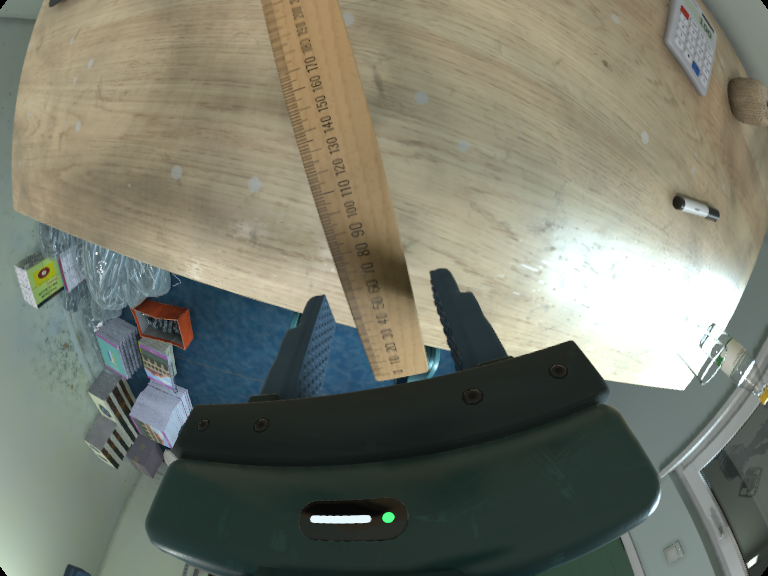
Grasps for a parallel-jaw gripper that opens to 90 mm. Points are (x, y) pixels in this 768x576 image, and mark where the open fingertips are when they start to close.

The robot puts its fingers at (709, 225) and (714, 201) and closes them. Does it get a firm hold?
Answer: No

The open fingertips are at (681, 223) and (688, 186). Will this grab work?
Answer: Yes

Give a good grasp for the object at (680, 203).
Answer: [[693, 221], [698, 194]]

